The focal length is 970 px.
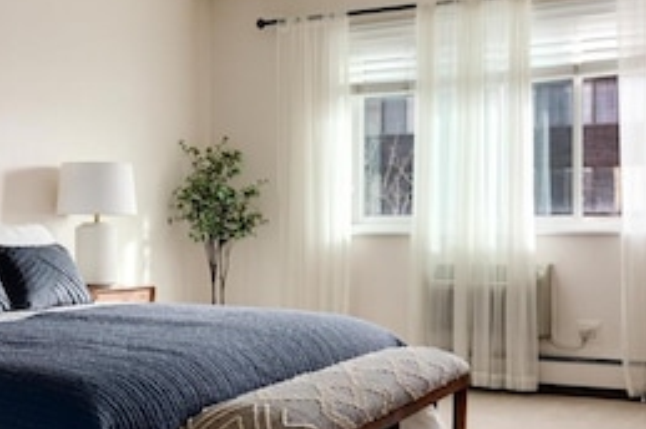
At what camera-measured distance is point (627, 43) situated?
5603 millimetres

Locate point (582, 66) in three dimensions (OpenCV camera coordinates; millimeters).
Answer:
(1440, -837, 5791)

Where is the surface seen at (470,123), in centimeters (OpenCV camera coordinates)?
(84, -53, 589)

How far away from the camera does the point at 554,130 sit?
19.3 ft

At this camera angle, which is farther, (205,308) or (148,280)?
(148,280)

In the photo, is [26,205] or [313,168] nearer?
[26,205]

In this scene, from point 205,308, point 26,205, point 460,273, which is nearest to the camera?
point 205,308

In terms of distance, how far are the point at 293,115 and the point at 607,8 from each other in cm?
194

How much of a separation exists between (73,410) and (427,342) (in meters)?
3.95

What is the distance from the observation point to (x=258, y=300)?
21.4 feet

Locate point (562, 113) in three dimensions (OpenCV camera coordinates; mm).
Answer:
(1349, -578, 5858)

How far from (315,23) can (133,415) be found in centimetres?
441

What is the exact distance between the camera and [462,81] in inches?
232

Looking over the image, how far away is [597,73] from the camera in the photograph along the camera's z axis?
577cm

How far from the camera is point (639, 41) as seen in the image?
558 centimetres

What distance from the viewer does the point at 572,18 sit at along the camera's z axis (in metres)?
5.78

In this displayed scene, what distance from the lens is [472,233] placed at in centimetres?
586

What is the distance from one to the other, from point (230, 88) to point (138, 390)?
14.7 ft

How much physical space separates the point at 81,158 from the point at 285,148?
4.99ft

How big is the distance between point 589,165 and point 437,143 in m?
0.85

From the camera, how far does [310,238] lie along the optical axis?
20.6 feet

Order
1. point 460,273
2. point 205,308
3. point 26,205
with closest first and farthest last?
point 205,308, point 26,205, point 460,273
